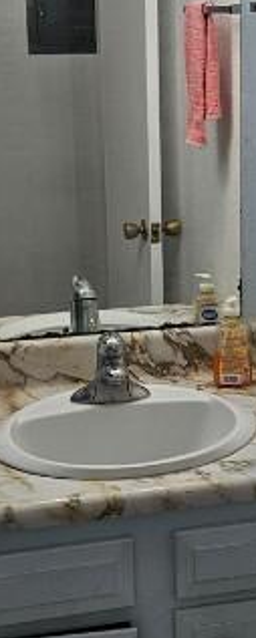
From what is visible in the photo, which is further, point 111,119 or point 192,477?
point 111,119

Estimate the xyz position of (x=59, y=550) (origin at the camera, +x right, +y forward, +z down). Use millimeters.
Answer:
(-98, 1502, 332)

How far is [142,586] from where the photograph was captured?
1571 mm

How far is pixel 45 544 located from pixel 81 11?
3.08 ft

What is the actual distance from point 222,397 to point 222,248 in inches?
12.3

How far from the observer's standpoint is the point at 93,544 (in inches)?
59.7

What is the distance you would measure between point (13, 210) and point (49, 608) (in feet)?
2.38

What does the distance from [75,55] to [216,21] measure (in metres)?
0.28

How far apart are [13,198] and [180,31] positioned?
442mm

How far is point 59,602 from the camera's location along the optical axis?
1.53 meters

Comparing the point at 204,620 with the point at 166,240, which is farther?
the point at 166,240

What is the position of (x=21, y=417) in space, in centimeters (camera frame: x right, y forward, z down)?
(-18, 176, 17)

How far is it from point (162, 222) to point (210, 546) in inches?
26.6

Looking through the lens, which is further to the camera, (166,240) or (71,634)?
(166,240)

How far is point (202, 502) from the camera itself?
1.50m

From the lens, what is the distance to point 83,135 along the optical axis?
188 centimetres

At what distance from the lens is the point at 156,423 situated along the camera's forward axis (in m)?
1.83

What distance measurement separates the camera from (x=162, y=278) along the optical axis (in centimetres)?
200

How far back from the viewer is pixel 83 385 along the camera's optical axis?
1948 millimetres

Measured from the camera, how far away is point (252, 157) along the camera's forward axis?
1.99 m

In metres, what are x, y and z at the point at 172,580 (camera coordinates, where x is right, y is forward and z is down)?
(0.07, 1.58, 0.39)
